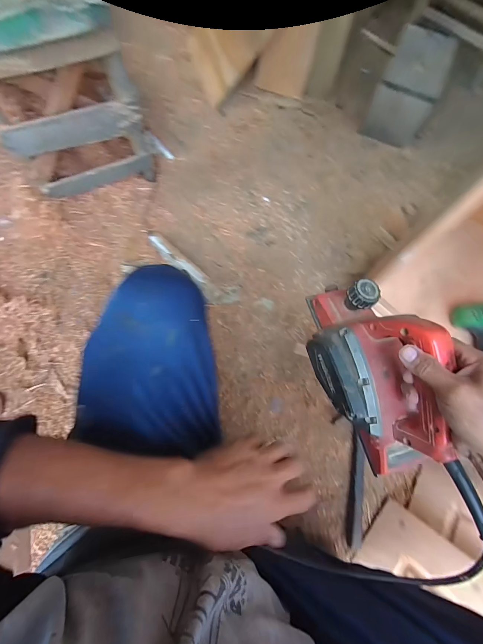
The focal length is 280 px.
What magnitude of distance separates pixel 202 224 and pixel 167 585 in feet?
2.657

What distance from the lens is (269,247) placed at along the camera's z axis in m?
0.820

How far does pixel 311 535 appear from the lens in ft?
1.963

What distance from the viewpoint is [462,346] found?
279mm

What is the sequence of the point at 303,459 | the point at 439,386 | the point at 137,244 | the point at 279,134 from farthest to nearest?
1. the point at 279,134
2. the point at 137,244
3. the point at 303,459
4. the point at 439,386

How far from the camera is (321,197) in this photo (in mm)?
898

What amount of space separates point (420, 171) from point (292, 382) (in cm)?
92.7

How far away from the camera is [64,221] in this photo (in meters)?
0.741

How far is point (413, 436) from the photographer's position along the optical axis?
0.312 meters

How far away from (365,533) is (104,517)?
607 mm

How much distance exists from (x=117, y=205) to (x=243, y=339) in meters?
0.567

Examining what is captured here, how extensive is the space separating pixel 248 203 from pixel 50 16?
56.2 cm

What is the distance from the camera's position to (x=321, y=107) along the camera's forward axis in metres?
1.075

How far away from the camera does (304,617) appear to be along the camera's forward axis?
0.915 ft

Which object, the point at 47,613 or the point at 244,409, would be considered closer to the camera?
the point at 47,613

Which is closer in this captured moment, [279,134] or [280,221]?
[280,221]

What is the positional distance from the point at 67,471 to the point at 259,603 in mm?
205

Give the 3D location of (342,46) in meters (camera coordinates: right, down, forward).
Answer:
(0.367, -1.000, 0.997)

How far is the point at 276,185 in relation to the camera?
919mm

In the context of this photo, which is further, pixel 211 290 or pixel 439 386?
pixel 211 290

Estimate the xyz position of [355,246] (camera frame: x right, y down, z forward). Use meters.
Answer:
(0.354, -0.235, 0.853)

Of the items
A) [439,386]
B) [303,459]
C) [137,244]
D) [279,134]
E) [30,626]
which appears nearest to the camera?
[30,626]

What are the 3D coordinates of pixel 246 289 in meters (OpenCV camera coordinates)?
(0.014, -0.089, 0.757)
